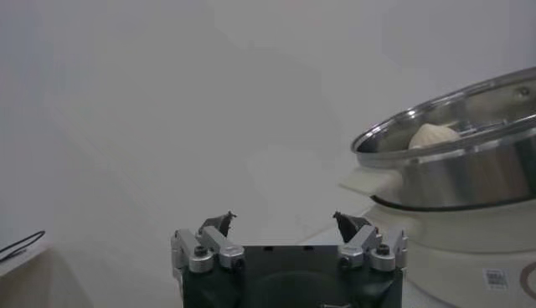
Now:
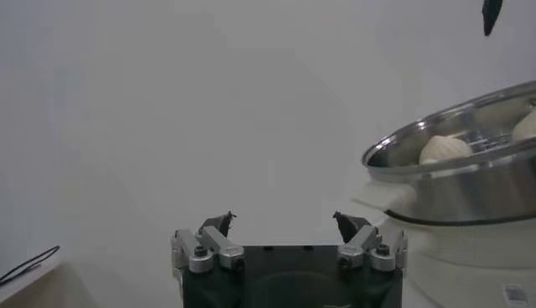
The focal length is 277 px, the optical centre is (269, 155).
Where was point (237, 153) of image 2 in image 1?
[227, 140]
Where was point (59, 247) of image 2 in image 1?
[44, 232]
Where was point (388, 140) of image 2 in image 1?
[378, 128]
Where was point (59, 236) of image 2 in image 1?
[45, 222]
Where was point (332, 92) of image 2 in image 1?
[325, 80]
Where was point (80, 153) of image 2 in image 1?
[66, 138]
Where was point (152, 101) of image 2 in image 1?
[140, 86]
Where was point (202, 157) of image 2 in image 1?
[191, 144]
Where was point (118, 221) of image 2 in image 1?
[105, 207]
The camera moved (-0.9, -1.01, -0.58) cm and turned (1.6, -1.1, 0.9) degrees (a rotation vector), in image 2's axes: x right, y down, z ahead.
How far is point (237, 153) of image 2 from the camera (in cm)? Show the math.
Same point in image 1: (227, 140)
Lens distortion: small
Without the rotation = (227, 140) rotated by (-1.6, 1.1, -0.9) degrees = (232, 148)
Disparity in x = 232 - 237 = -5 px, too small to triangulate
Depth by eye: about 62.6 cm
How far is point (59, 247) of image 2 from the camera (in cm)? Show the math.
Same point in image 1: (44, 232)
Lens distortion: small
Without the rotation = (44, 232) rotated by (-1.6, 1.1, -0.9) degrees = (52, 243)
Disparity in x = 52 - 59 = -7 px, too small to triangulate
Depth by eye: about 58.8 cm
